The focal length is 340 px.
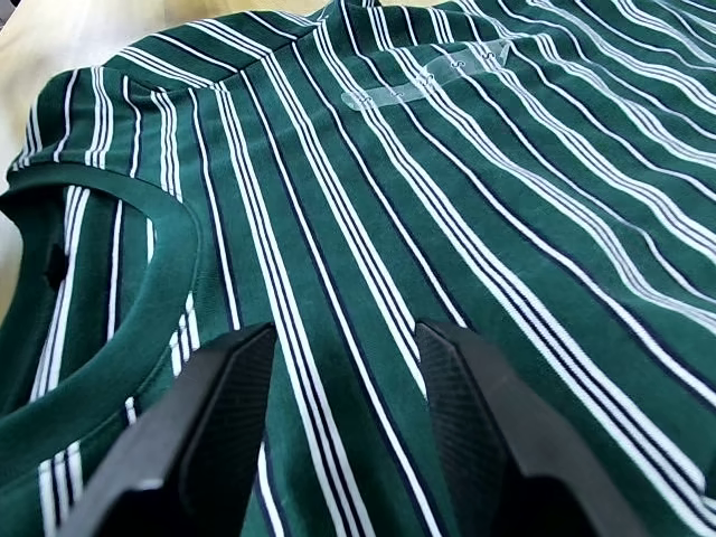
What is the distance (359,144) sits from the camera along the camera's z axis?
0.192 meters

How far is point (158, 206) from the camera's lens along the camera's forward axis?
17.4cm

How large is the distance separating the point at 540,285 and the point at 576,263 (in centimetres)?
1.8

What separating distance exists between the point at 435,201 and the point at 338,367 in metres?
0.092

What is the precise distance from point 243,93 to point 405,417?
0.230m

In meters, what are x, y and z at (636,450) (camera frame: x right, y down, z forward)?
(0.082, 0.047, 0.100)

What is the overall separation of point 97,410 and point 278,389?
0.063 metres

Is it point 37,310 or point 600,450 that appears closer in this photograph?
point 600,450

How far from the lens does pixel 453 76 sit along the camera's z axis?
215 millimetres

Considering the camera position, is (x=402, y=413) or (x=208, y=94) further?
(x=208, y=94)

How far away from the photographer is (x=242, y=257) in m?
0.156

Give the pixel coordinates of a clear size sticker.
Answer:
[420,84]

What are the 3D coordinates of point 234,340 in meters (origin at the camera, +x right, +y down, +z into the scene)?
(-0.029, 0.012, 0.080)

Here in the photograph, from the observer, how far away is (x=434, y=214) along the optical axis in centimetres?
15.9

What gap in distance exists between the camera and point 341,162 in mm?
185

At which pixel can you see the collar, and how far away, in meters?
(134, 326), 0.137 meters

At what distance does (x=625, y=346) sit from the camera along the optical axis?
0.374ft

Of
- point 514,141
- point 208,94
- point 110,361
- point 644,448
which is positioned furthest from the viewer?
point 208,94

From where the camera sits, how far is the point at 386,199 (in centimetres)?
16.7
